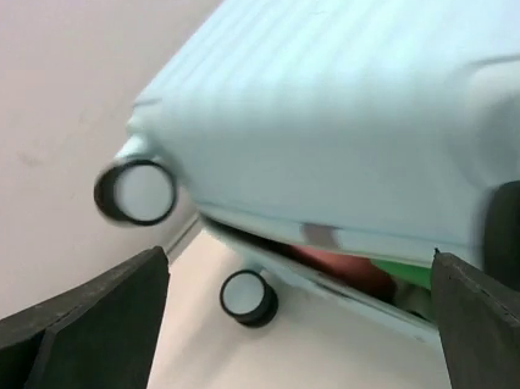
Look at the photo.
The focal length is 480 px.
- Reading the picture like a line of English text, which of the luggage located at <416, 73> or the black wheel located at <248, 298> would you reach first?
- the black wheel
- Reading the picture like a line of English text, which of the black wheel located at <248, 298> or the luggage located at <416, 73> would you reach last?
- the luggage
